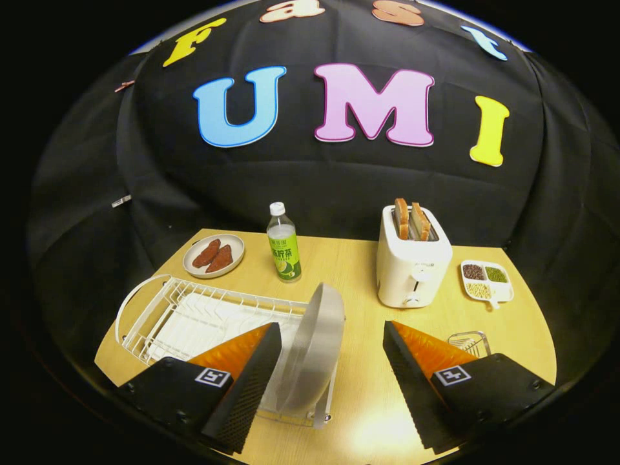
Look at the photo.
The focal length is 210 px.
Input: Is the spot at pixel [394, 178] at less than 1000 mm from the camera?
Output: yes
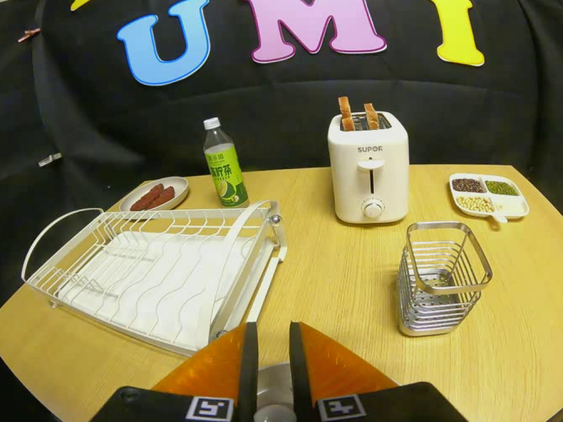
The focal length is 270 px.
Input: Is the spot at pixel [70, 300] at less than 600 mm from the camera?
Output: yes
